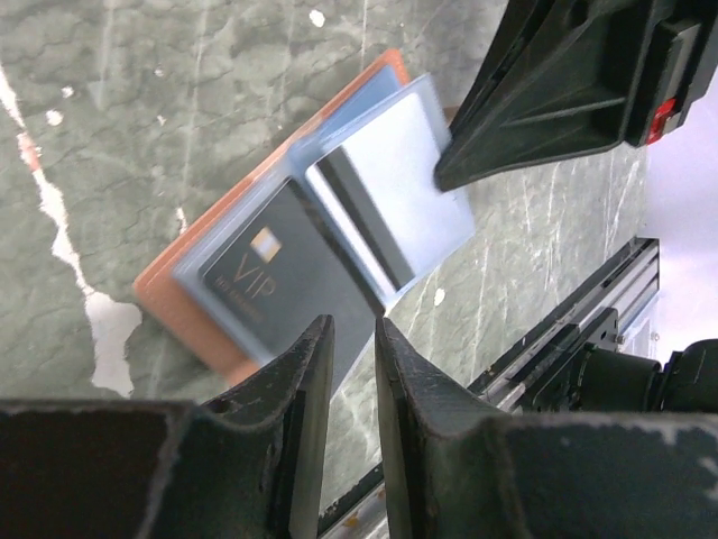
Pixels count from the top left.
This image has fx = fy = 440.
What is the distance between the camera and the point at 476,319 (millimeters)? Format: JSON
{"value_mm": 296}

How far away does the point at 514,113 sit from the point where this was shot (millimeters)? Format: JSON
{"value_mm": 179}

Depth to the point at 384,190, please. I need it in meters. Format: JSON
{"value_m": 0.19}

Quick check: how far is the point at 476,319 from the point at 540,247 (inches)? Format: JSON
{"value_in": 4}

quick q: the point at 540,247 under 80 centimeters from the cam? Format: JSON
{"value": true}

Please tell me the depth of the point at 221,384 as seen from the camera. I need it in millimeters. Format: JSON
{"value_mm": 87}

